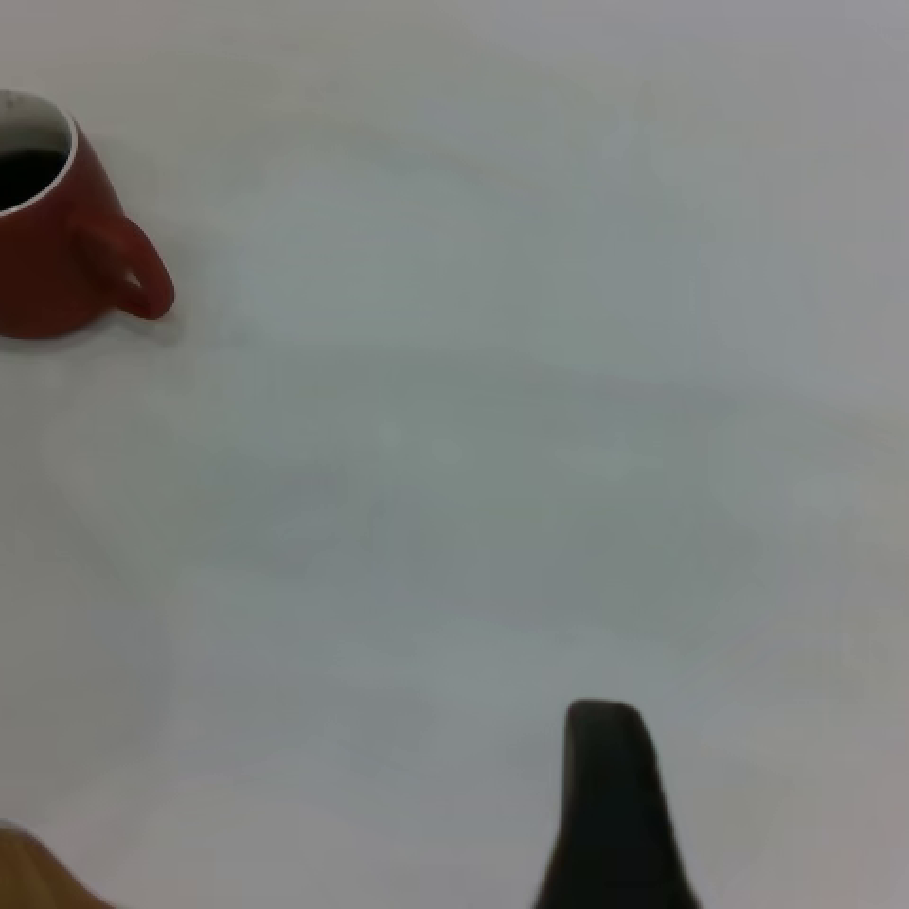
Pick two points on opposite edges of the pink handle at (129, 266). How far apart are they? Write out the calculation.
Actual span ≈ 5.6 cm
Edges: (100, 214), (157, 317)
Span in the image = √((157 - 100)² + (317 - 214)²) = 118 px
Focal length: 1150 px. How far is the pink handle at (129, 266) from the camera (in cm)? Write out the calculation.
Depth = focal length · actual span / span in the image = 1150 · 5.6 / 118 = 54.6 cm
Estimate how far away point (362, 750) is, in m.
0.480
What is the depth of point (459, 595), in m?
0.513
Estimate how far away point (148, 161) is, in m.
0.638
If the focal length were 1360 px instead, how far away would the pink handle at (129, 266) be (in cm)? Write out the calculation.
Depth = focal length · actual span / span in the image = 1360 · 5.6 / 118 = 64.5 cm
